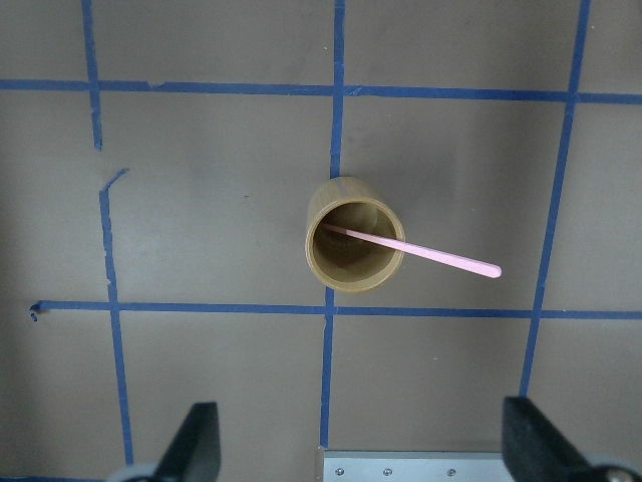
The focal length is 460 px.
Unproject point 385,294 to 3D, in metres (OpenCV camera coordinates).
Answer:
(0.067, 0.065, 0.529)

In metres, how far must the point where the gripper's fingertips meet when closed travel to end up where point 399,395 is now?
0.433

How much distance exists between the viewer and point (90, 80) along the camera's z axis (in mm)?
463

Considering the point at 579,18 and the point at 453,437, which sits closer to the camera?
the point at 579,18

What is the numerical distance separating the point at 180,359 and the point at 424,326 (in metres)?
0.291

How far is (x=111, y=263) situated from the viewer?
0.515 metres

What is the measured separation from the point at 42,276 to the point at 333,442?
39.6cm

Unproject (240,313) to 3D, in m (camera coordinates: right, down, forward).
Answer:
(-0.100, 0.087, 0.533)

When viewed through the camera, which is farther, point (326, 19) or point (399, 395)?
point (399, 395)

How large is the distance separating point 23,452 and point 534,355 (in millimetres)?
645

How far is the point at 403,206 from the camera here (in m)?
0.503

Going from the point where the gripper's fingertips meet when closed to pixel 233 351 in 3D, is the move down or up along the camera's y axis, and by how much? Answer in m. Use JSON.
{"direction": "down", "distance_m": 0.074}

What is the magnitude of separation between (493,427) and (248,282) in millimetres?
355

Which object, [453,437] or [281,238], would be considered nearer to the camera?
[281,238]

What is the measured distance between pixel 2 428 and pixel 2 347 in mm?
114

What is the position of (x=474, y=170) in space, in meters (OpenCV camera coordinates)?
(0.157, -0.072, 0.493)

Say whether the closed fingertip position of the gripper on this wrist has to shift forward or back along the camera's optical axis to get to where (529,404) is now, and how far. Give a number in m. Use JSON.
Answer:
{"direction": "back", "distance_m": 0.020}

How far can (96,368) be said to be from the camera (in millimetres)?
550

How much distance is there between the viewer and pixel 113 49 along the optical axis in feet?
1.495

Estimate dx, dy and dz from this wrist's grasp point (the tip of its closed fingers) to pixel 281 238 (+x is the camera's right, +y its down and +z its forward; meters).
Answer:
(-0.061, -0.059, 0.350)

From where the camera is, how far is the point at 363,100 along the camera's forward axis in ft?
1.550

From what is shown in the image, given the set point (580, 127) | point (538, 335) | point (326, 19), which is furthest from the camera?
point (538, 335)

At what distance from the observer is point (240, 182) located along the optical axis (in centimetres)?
49.3

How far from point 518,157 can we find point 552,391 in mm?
293

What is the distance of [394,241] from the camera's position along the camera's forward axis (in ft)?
1.245

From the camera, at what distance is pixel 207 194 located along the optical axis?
0.496 meters

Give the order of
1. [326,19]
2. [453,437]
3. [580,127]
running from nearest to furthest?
[326,19] → [580,127] → [453,437]
